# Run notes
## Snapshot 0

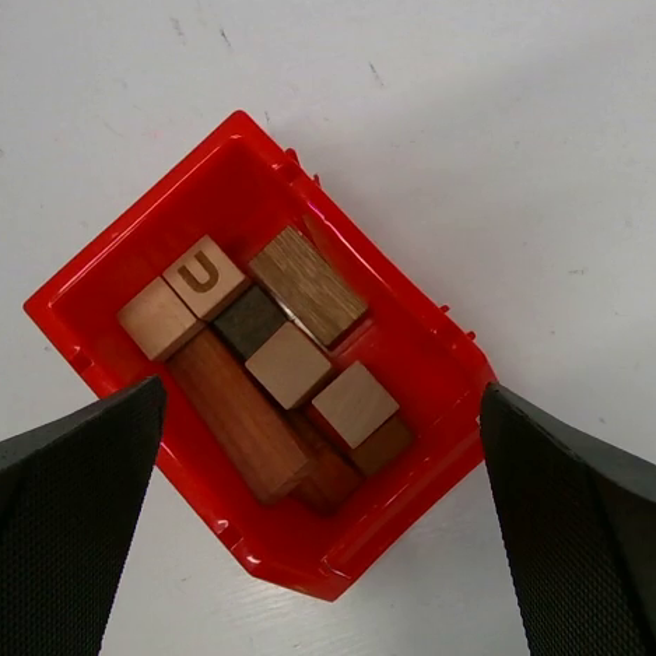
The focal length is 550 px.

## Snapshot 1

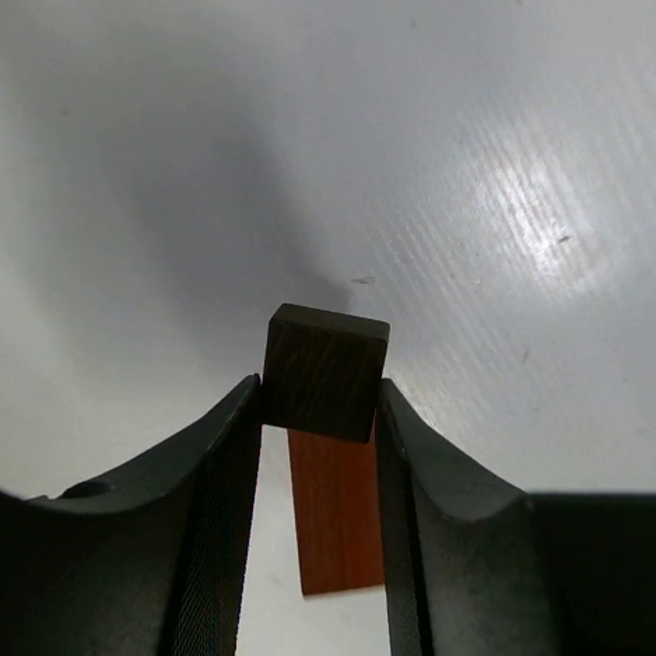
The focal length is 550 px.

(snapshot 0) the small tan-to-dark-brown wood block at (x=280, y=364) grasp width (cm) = 3
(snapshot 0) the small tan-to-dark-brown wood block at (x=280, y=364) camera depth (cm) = 26
